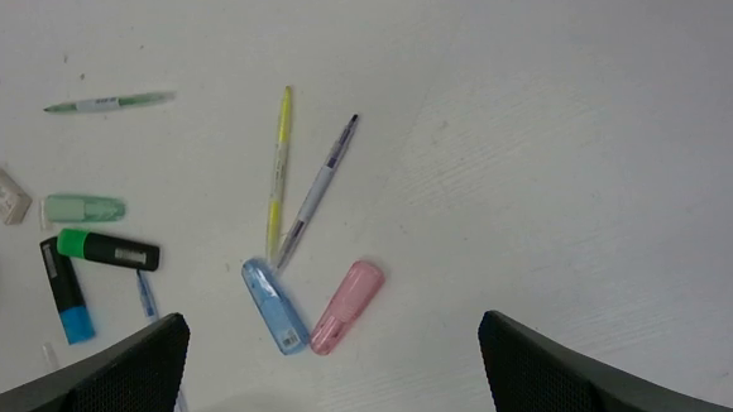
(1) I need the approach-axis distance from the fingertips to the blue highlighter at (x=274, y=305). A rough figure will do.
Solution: 147 mm
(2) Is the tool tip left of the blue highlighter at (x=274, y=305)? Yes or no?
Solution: No
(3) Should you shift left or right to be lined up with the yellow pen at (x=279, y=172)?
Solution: Left
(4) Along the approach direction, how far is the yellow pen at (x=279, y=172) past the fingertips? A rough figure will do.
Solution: 231 mm
